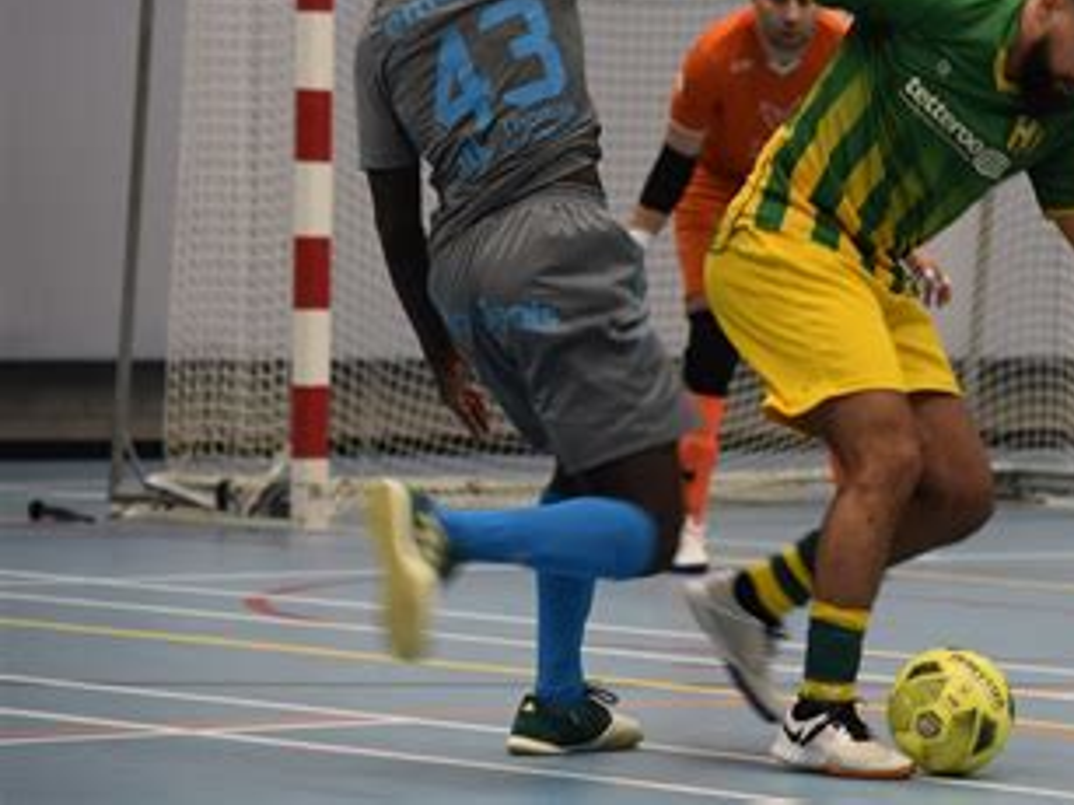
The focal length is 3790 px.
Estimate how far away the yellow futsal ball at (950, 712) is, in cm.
807.0
